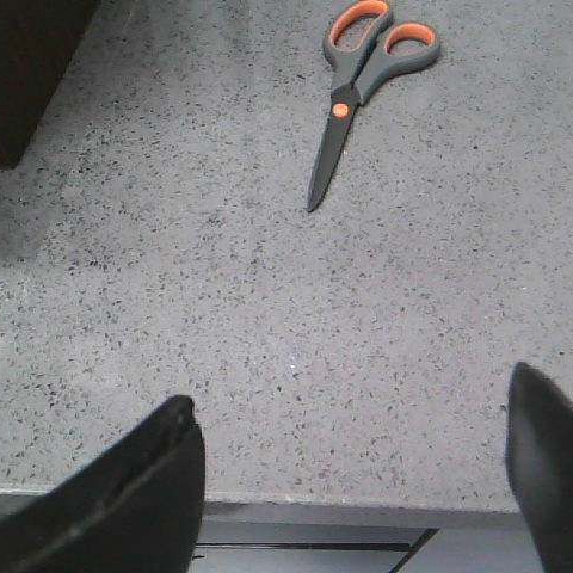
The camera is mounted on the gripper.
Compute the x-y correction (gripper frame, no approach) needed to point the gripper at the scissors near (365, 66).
0.7cm right, then 6.2cm up

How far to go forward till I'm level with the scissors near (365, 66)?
approx. 31.9cm

